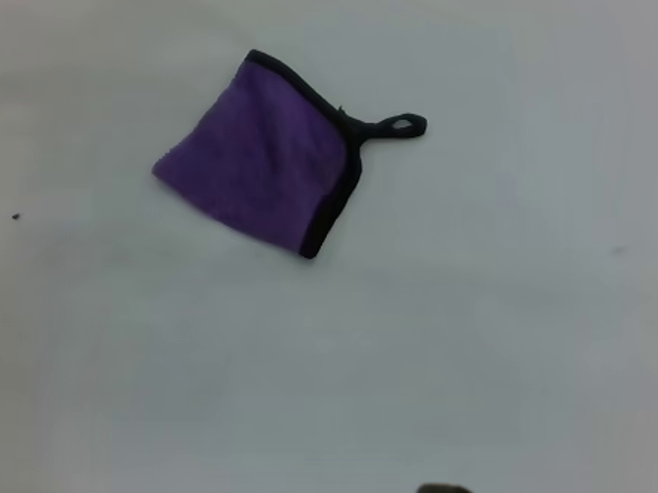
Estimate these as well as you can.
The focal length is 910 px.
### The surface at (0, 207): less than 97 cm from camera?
Yes

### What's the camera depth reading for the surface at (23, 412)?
The camera is 49.1 cm from the surface at (23, 412).

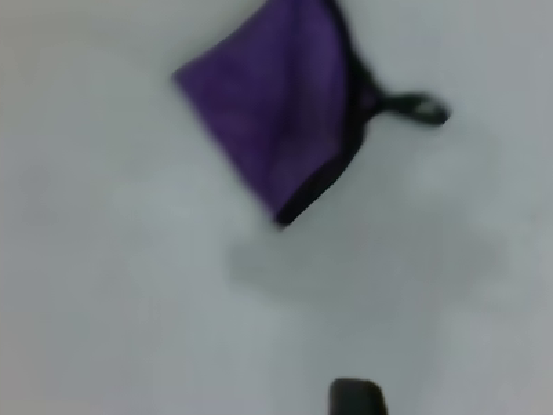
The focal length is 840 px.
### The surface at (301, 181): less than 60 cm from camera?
Yes

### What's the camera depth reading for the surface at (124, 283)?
The camera is 51.2 cm from the surface at (124, 283).

